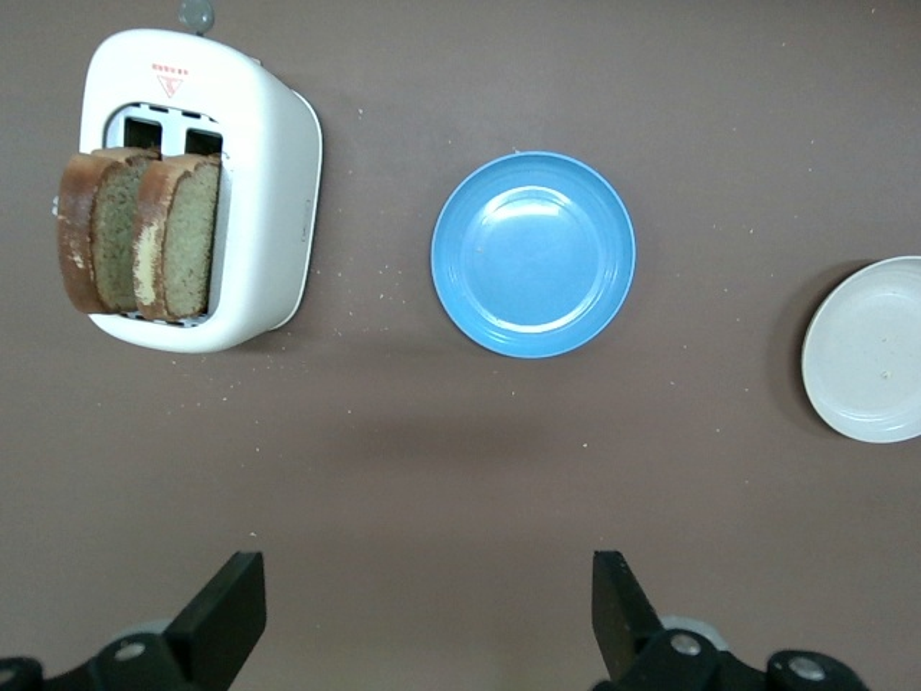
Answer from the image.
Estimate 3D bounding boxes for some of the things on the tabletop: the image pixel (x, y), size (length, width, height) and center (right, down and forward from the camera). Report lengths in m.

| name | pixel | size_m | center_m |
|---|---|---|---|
| blue plate | [533, 254] | [0.193, 0.193, 0.021] | [0.071, -0.087, 0.554] |

